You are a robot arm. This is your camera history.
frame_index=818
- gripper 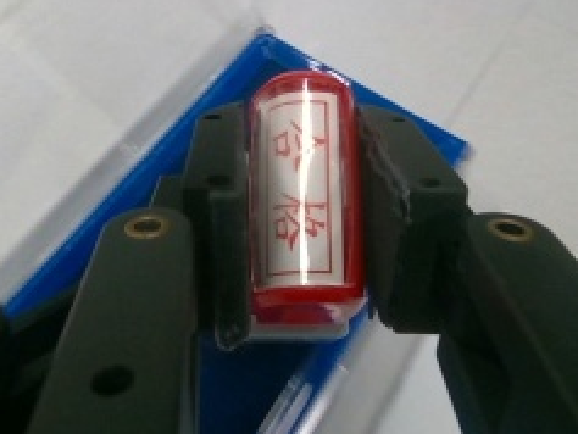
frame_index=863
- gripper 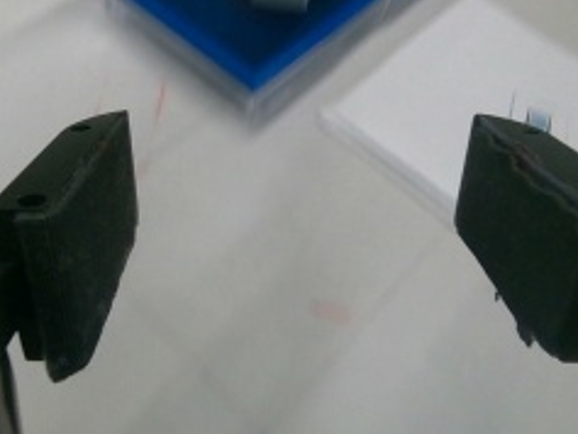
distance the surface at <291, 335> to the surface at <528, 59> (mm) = 161
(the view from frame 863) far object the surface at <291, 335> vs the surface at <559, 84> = surface at <559, 84>
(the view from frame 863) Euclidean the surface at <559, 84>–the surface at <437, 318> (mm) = 124
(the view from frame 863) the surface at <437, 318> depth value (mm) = 168
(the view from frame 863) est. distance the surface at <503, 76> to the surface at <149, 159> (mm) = 149
